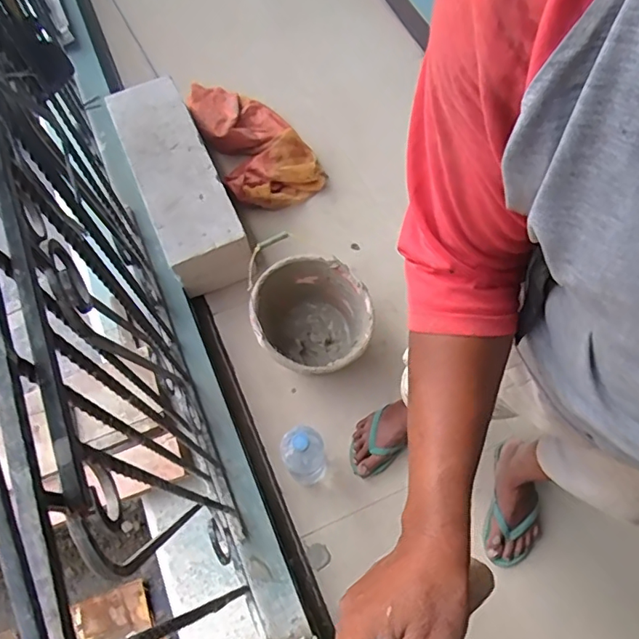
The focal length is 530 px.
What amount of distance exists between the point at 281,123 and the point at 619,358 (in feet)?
4.737

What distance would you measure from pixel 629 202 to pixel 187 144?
1.340 m

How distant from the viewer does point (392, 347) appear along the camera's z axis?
1.365 metres

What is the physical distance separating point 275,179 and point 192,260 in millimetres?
389

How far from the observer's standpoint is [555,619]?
1151mm

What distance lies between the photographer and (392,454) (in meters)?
1.220

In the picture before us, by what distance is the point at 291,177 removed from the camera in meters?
1.522

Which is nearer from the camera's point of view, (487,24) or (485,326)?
(487,24)

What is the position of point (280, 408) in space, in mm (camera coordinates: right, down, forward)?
(-97, 222, 1314)

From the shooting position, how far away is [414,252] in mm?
439

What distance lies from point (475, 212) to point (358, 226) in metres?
1.178

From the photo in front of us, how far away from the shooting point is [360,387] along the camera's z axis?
134.0 cm

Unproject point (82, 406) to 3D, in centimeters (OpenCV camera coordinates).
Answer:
(-24.5, 8.9, 54.2)

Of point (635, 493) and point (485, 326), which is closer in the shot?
point (485, 326)

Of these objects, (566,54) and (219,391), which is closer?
(566,54)

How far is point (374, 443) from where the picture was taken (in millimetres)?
1228

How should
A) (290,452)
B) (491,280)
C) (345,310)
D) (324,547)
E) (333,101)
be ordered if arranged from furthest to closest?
(333,101) > (345,310) > (324,547) > (290,452) > (491,280)

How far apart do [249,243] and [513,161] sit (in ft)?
3.621

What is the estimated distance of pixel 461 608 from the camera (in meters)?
0.351

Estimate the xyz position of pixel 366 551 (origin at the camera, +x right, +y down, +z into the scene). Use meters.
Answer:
(0.104, 0.527, 1.209)

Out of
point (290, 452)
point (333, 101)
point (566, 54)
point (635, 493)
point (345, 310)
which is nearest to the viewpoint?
point (566, 54)

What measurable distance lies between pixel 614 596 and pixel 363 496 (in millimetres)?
573

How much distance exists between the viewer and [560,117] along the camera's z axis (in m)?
0.233
